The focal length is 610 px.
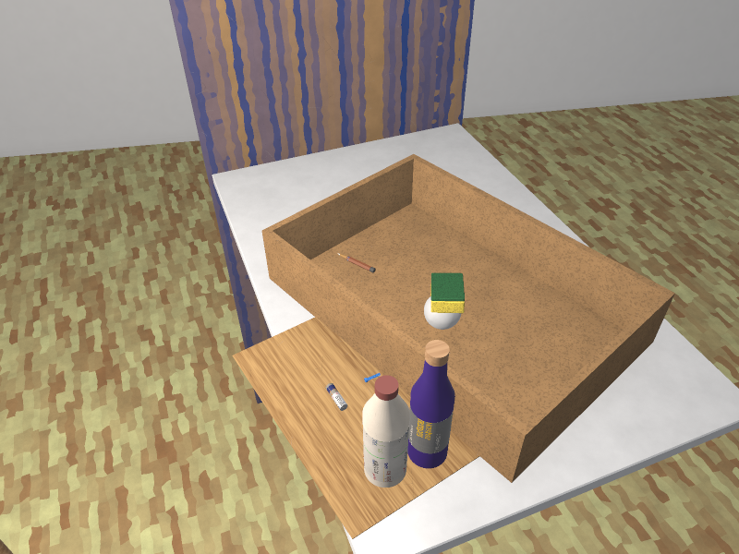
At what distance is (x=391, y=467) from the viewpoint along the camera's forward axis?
844 millimetres

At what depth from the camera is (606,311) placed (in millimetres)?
1112

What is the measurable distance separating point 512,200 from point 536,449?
0.679m

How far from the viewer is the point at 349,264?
124.1cm

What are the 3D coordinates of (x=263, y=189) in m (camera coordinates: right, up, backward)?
(-0.250, 0.206, -1.449)

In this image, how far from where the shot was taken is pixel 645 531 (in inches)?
69.74

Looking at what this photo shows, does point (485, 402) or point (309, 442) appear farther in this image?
point (309, 442)

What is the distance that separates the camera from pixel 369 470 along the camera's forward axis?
865mm

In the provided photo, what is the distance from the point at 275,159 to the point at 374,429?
930 mm

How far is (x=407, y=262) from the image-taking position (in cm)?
124.4

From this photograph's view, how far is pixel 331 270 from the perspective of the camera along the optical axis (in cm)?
122.7

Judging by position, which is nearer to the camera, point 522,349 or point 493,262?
point 522,349

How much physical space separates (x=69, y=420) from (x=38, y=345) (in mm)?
416

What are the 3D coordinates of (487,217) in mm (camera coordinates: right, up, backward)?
(237, 120, -1233)

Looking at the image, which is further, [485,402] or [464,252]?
[464,252]

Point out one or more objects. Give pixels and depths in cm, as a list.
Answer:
- battery [336, 396]: 98.1 cm
- bottle [431, 409]: 80.6 cm
- sponge [447, 293]: 102.6 cm

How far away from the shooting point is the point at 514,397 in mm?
993

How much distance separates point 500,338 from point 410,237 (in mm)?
323
